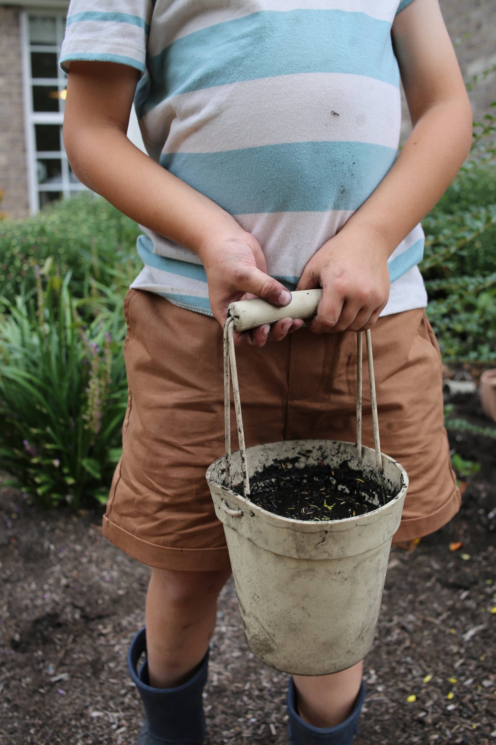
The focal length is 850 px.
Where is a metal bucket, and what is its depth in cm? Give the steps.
Position in the image: (302, 556)
Opposite edges: (269, 305), (323, 672)
Apparent size = sqrt((323 - 269)^2 + (672 - 305)^2) = 371 px
Actual size ≈ 28.9 cm
Depth = focal length * actual size / apparent size = 850 * 28.9 / 371 = 66.2 cm
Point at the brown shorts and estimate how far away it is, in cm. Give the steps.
Position in the image: (270, 415)
Opposite edges: (124, 445), (439, 394)
Apparent size = sqrt((439 - 124)^2 + (445 - 394)^2) = 319 px
Actual size ≈ 29.5 cm
Depth = focal length * actual size / apparent size = 850 * 29.5 / 319 = 78.6 cm
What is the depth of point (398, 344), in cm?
79.8
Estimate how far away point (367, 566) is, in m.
0.663
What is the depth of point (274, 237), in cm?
74.1
